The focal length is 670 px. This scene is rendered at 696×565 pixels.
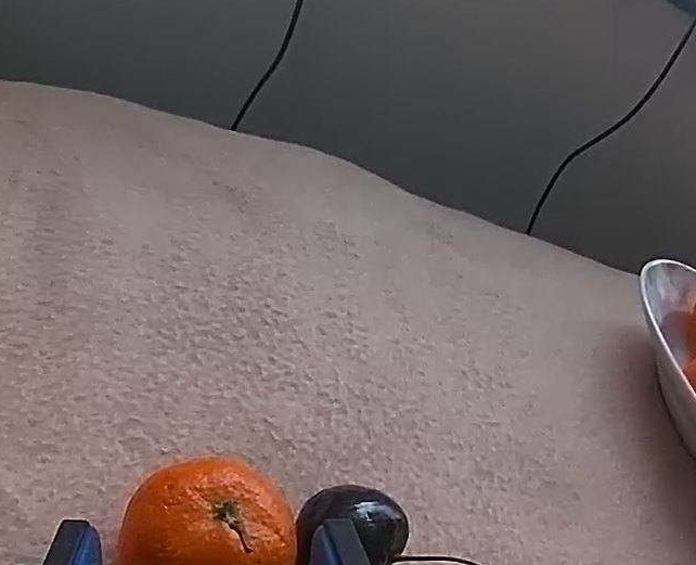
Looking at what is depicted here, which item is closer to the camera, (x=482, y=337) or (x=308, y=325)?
(x=308, y=325)

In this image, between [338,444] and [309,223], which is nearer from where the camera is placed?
[338,444]

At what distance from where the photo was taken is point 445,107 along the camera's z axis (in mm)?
457

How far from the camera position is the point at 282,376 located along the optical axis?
194mm

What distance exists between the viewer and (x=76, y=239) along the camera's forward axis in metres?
0.20

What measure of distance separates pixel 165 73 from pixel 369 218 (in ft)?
0.68

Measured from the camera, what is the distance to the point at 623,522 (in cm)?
21.7

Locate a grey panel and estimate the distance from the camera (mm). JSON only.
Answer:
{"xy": [438, 49], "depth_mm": 429}

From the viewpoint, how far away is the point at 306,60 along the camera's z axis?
41.8 centimetres

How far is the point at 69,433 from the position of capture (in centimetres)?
14.7

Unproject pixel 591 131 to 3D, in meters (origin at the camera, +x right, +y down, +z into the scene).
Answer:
(0.194, -0.120, 0.489)

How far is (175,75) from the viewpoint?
410 millimetres

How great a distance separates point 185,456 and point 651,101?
47.4 cm

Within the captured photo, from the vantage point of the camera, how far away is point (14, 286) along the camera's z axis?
0.17 metres

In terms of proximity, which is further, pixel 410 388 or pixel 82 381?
pixel 410 388

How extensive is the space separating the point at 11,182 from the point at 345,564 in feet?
0.58

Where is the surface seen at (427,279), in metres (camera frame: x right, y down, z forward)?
(0.033, -0.002, 0.273)

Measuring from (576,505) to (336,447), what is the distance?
0.305 feet

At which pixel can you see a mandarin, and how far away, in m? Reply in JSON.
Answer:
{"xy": [207, 542], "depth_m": 0.116}
